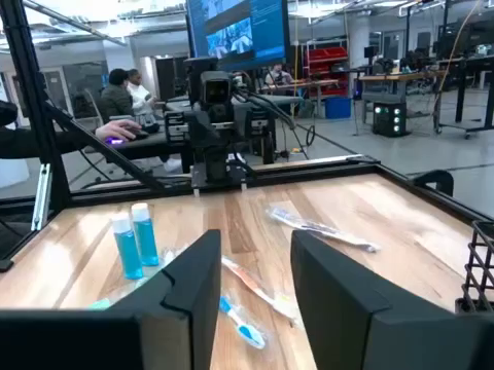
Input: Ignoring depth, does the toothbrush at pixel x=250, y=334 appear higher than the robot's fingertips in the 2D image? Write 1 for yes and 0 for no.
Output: 0.
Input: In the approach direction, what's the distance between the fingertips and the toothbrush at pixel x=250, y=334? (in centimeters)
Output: Approx. 16.3 centimeters.
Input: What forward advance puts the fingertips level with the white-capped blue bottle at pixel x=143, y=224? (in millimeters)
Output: 285 millimeters forward.
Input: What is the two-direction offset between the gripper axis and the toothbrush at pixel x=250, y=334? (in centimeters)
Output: 1.4 centimeters right; 19.9 centimeters down.
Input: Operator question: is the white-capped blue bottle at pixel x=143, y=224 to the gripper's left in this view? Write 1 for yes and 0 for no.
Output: 1
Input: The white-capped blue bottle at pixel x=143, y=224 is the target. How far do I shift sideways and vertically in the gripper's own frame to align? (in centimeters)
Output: 11.5 centimeters left; 14.0 centimeters down.
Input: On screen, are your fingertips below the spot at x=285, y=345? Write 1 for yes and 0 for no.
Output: 0.
